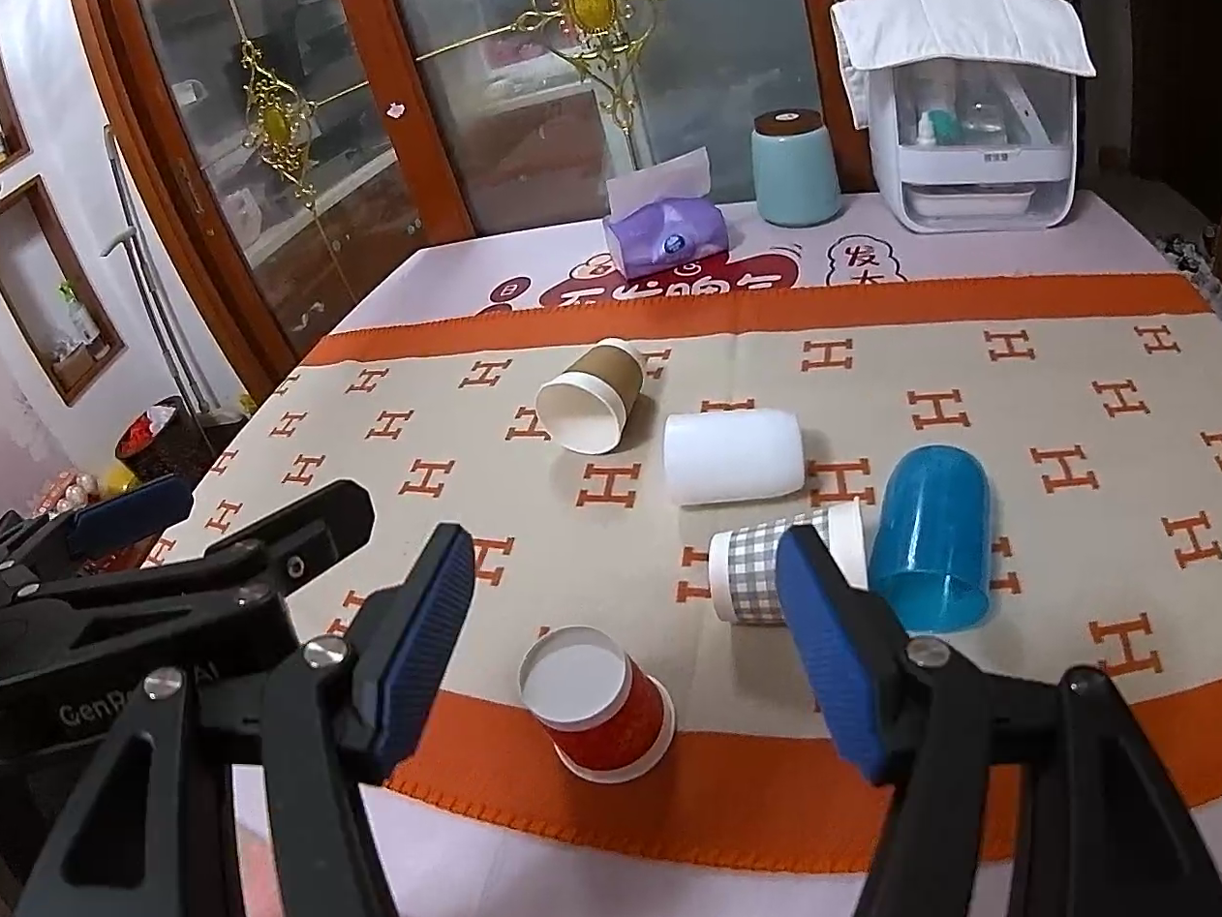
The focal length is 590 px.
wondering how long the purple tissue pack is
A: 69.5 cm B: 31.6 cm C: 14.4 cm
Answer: C
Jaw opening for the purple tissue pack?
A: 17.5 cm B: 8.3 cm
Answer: B
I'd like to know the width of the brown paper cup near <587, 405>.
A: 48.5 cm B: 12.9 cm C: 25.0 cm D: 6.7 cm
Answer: D
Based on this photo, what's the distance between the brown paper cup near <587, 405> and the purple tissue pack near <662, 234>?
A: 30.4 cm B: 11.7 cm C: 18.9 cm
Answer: A
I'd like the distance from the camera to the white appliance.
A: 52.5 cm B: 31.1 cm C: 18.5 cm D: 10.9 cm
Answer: A
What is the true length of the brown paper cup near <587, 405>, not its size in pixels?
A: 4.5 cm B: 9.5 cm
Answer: B
